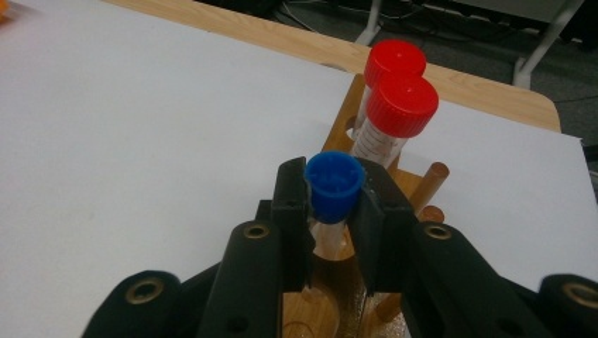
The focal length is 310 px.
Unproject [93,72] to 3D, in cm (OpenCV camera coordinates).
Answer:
(-20.7, -9.8, 30.8)

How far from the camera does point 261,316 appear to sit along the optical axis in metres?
0.05

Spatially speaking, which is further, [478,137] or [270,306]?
[478,137]

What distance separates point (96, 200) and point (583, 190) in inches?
14.52

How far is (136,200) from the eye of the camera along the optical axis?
0.715 ft

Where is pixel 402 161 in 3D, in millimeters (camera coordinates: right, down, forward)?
(85, -6, 251)

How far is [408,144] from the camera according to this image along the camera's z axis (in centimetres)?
26.4

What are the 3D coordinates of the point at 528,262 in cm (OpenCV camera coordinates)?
(15.2, 6.2, 20.1)

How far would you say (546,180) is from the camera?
0.804ft

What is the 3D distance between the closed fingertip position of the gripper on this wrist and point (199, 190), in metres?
0.14

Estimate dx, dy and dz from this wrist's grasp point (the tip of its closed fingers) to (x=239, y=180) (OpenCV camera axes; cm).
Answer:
(-5.4, 0.3, 12.0)

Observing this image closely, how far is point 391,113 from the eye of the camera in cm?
9.3

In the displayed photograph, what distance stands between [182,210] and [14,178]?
131 millimetres

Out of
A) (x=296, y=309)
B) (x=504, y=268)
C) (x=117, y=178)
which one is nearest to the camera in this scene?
(x=296, y=309)

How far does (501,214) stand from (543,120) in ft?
0.57

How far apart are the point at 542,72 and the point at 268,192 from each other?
5.955 feet

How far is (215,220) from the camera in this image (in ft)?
0.69

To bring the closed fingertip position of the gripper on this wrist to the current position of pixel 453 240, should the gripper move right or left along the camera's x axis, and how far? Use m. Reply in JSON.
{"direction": "right", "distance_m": 0.024}

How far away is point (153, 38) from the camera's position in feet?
1.16

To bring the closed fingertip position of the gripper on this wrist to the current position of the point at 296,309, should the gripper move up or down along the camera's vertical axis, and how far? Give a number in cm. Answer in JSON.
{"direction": "down", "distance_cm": 6.9}

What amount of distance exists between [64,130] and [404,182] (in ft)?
0.91

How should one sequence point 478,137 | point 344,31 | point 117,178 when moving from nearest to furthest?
point 117,178 → point 478,137 → point 344,31

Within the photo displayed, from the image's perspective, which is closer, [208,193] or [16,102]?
[208,193]

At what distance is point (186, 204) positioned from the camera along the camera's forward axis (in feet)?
0.71

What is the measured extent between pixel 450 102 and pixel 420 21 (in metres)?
1.68

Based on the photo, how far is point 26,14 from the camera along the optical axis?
1.219 feet

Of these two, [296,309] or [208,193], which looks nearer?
[296,309]
